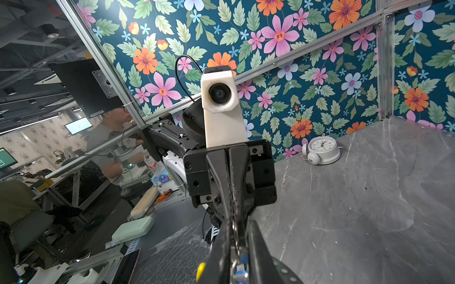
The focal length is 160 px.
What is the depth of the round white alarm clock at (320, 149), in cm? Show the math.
Actual span ≈ 11.7 cm
Edges: (320, 136), (320, 164)
Span in the image = 164 − 136 = 28 px
Distance = focal length × actual span ÷ span in the image = 160 × 11.7 ÷ 28 = 66.9 cm
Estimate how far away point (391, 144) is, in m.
0.571
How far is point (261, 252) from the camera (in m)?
0.068
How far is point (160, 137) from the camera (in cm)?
38.7
